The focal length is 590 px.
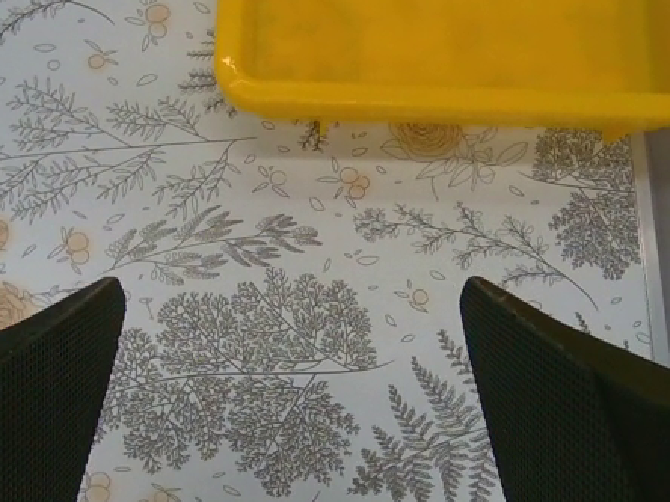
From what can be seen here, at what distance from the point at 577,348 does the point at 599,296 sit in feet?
0.774

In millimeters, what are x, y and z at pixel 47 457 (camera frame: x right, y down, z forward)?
(-51, 37, 104)

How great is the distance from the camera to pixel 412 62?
0.318 meters

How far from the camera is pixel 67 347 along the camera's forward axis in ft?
0.366

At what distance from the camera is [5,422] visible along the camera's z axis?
0.290 feet

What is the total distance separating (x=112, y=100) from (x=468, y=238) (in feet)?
0.655

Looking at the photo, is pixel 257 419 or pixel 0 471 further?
pixel 257 419

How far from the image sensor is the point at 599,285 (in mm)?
316

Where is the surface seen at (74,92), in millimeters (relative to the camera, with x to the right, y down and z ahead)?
(-137, -83, 299)

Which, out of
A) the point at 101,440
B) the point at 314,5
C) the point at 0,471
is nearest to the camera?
the point at 0,471

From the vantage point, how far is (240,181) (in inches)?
11.91

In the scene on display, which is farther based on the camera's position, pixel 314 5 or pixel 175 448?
pixel 314 5

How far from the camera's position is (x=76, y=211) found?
0.292m

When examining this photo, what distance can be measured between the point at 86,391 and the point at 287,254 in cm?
18.3

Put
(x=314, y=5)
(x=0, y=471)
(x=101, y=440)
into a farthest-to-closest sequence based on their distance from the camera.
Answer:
1. (x=314, y=5)
2. (x=101, y=440)
3. (x=0, y=471)

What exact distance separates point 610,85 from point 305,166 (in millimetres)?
174

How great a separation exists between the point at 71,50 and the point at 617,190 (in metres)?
0.301

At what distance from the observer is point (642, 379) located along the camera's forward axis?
0.088 meters

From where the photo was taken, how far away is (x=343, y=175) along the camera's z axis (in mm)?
309

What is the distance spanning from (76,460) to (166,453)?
177mm

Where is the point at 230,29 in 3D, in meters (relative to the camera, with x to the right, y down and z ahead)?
(-0.045, -0.096, 0.248)

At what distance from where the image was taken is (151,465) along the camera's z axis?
0.923ft

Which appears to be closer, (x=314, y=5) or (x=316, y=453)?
(x=316, y=453)
